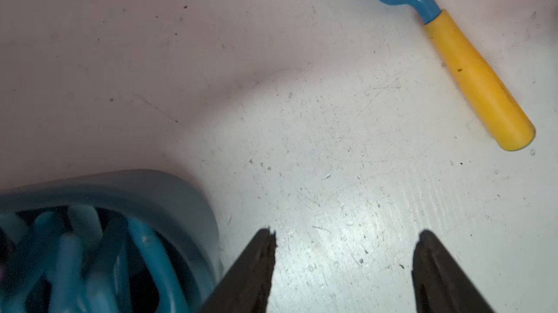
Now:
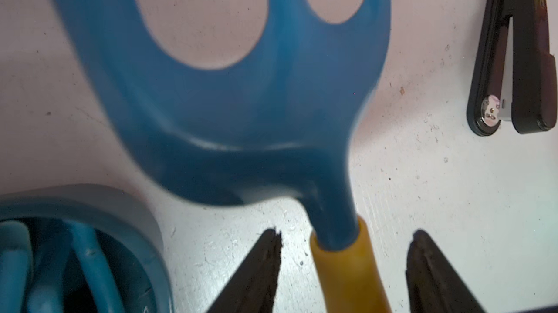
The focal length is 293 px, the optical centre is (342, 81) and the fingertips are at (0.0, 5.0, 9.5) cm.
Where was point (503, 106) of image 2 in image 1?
out of view
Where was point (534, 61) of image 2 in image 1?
out of view
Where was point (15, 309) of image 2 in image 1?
[72, 294]
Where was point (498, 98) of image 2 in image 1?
out of view
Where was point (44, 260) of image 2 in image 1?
[99, 246]
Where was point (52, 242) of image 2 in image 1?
[110, 228]
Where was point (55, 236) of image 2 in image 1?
[113, 221]
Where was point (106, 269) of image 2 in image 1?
[163, 256]
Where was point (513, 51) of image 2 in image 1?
out of view
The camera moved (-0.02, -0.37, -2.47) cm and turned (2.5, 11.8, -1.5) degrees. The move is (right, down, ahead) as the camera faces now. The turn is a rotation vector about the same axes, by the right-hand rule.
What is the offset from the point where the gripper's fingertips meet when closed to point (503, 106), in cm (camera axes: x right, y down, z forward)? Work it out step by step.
In image 1: out of view, so can't triangulate
Depth ≈ 27.4 cm
Right of the camera = (x - centre x) × depth / focal length = (503 - 342) × 27.4 / 293 = 15.1 cm
Down from the camera = (y - centre y) × depth / focal length = (106 - 81) × 27.4 / 293 = 2.3 cm
From the fingertips = (right, down, depth) - fingertips = (15.1, 2.3, 27.4) - (0.0, 5.0, 9.5) = (15.1, -2.7, 17.9) cm
Would the fingertips close on that exact spot? no
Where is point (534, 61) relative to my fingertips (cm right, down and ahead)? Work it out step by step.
In image 1: out of view, so can't triangulate
Depth ≈ 24.7 cm
Right of the camera = (x - centre x) × depth / focal length = (534 - 342) × 24.7 / 293 = 16.2 cm
Down from the camera = (y - centre y) × depth / focal length = (61 - 81) × 24.7 / 293 = -1.7 cm
From the fingertips = (right, down, depth) - fingertips = (16.2, -1.7, 24.7) - (0.0, 5.0, 9.5) = (16.2, -6.7, 15.2) cm
Would the fingertips close on that exact spot? no
